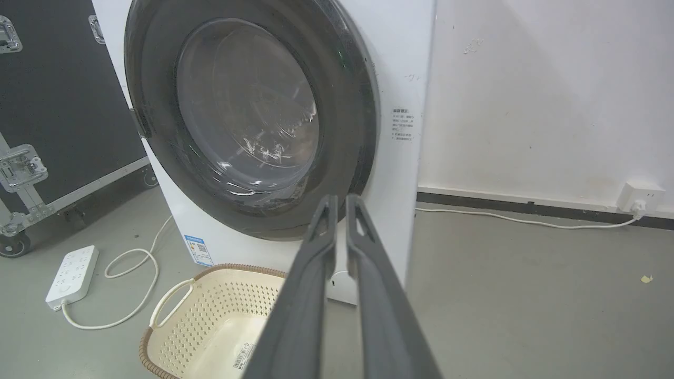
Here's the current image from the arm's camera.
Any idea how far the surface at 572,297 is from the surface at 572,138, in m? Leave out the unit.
0.473
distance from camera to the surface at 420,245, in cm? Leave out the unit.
83.3
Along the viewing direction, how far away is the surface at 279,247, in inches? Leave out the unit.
23.7
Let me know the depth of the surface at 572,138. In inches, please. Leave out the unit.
30.2
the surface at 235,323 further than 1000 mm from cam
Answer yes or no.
No
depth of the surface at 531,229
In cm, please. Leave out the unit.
85.2
